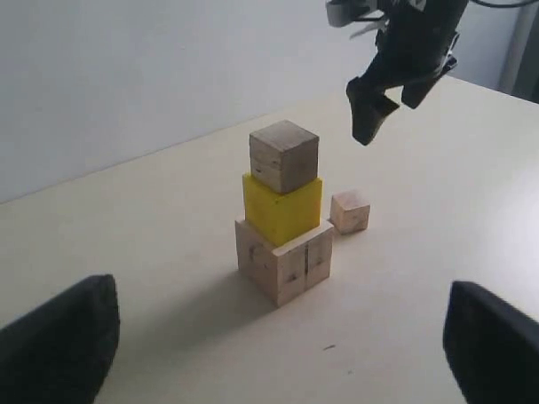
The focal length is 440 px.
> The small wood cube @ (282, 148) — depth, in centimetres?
40.3
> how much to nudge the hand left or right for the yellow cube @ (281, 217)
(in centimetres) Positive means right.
-0.3
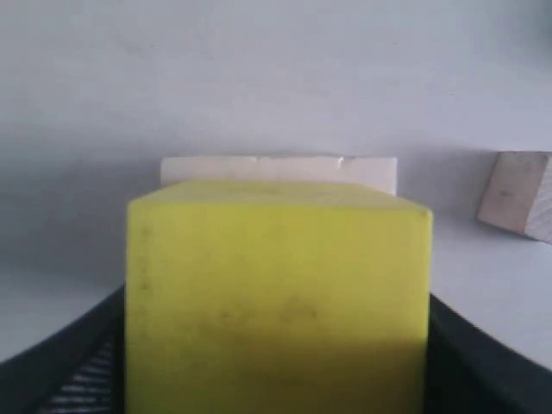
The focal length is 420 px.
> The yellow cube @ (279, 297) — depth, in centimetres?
8.3
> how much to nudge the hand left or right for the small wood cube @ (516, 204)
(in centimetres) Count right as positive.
10.9
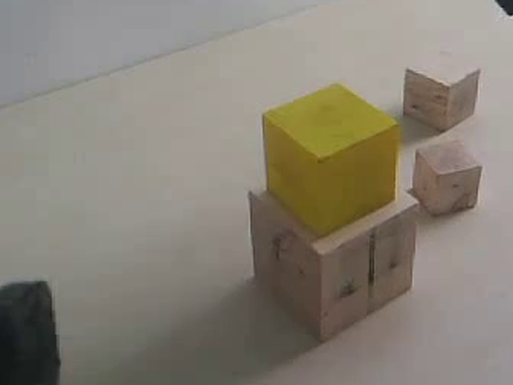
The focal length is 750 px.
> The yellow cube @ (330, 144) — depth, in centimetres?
42.7
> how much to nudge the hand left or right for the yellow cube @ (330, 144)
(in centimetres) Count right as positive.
-0.6
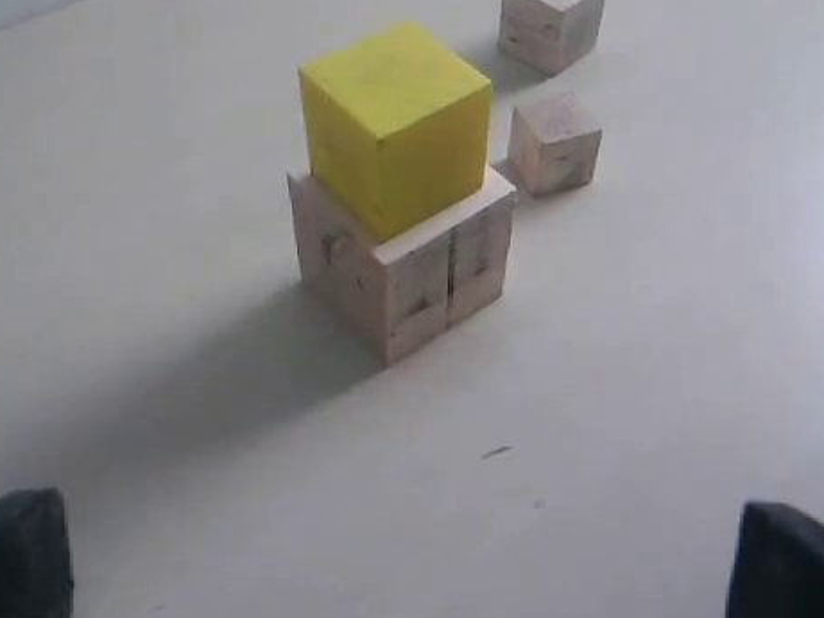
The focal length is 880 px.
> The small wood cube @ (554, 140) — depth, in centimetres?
49.7
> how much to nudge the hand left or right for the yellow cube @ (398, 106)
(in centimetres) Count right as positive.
-0.3
